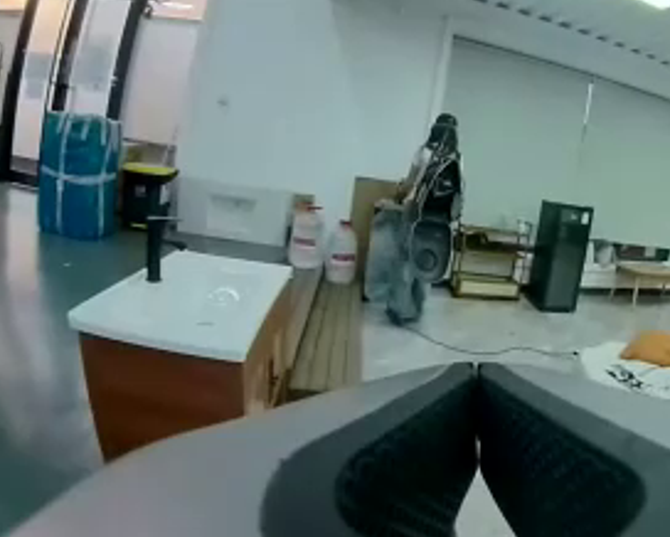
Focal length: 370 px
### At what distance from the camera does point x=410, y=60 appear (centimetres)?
298 centimetres.

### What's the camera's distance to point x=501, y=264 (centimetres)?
335 centimetres.

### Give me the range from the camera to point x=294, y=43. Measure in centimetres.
302 centimetres.

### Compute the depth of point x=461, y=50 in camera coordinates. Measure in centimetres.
297 centimetres.

